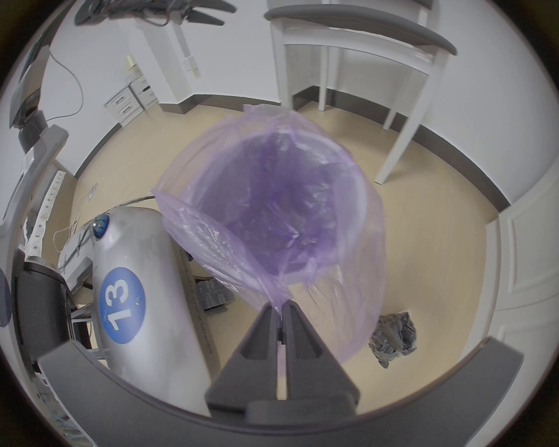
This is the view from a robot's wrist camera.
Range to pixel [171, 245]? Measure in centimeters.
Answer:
19.1
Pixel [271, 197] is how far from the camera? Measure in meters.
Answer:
0.289
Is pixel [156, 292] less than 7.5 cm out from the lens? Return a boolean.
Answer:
false
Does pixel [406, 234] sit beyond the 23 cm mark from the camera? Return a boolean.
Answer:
true
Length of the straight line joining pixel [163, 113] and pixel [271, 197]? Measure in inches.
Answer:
61.6
